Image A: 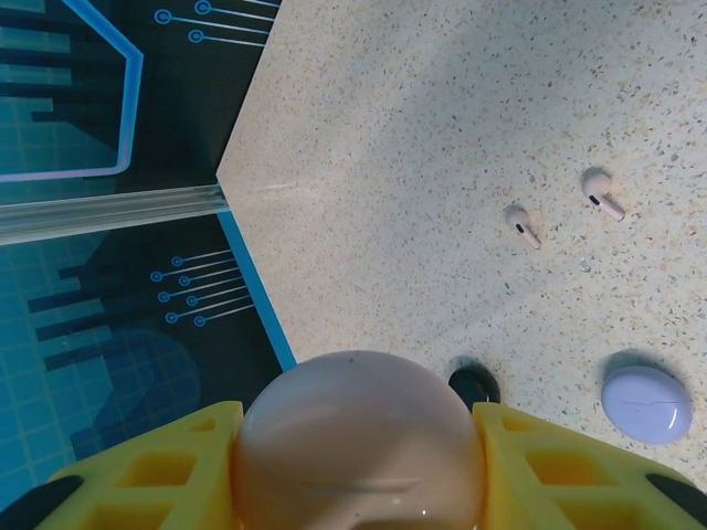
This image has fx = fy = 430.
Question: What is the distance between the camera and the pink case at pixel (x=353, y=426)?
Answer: About 75 millimetres

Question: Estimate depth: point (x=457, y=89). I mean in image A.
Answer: About 341 millimetres

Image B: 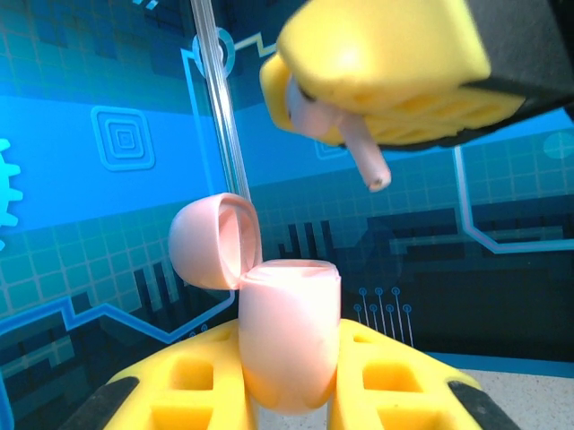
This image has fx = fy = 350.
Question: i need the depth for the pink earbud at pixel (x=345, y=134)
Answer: About 82 millimetres

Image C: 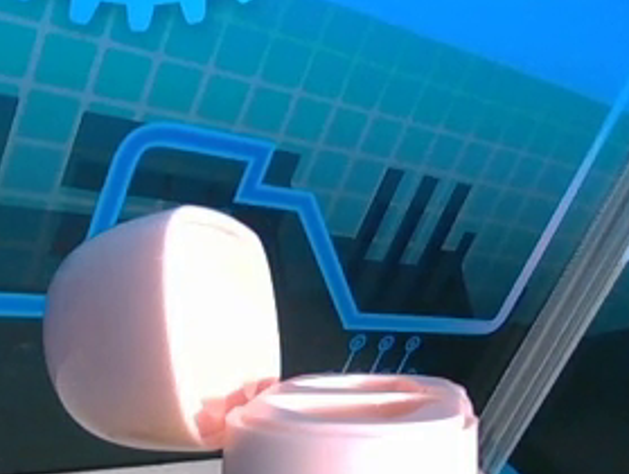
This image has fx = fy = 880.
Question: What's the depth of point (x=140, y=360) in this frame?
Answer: About 75 millimetres

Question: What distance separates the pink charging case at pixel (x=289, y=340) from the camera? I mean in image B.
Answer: About 62 millimetres

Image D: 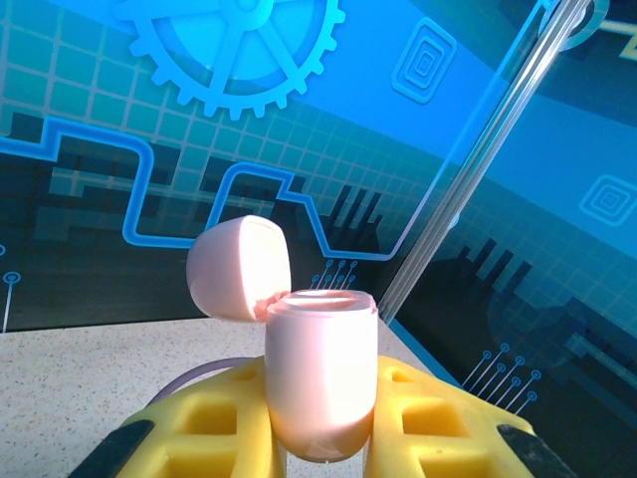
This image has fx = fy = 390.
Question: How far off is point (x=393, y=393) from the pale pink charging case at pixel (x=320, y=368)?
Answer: About 18 millimetres

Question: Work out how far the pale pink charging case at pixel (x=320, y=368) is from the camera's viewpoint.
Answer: About 62 millimetres

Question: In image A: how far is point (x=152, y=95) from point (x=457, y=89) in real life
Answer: About 400 millimetres

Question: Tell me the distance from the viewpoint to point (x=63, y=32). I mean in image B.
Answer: About 561 millimetres

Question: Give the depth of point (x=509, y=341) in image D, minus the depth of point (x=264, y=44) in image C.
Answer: 203 millimetres

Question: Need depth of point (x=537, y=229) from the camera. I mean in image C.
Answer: About 864 millimetres

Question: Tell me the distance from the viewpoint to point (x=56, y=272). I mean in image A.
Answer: About 625 millimetres

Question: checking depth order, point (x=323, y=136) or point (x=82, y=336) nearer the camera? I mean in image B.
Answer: Point (x=323, y=136)

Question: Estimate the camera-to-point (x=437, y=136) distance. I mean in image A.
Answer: About 366 millimetres

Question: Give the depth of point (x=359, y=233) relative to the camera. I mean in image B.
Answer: About 766 millimetres

